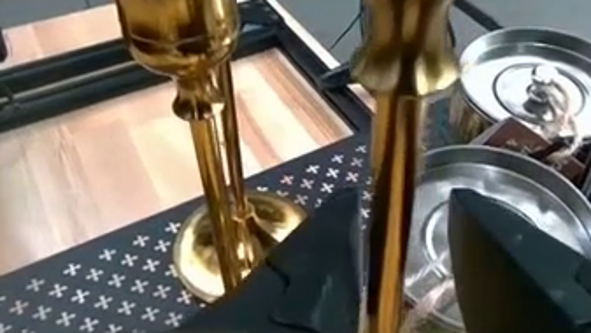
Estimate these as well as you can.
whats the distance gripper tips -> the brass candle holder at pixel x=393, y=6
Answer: about 50 mm
